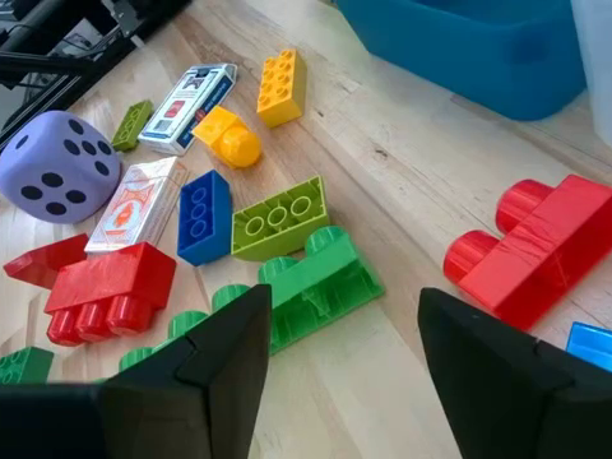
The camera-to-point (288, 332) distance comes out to 0.22 m.
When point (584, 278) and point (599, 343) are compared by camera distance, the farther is point (584, 278).
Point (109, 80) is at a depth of 0.62 m.
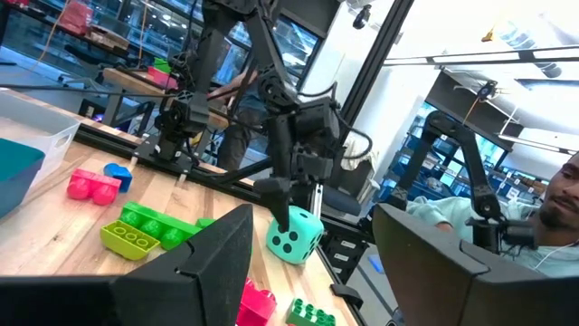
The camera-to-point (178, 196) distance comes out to 0.58 m.
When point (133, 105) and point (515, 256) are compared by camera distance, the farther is point (133, 105).
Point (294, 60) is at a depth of 4.69 m.
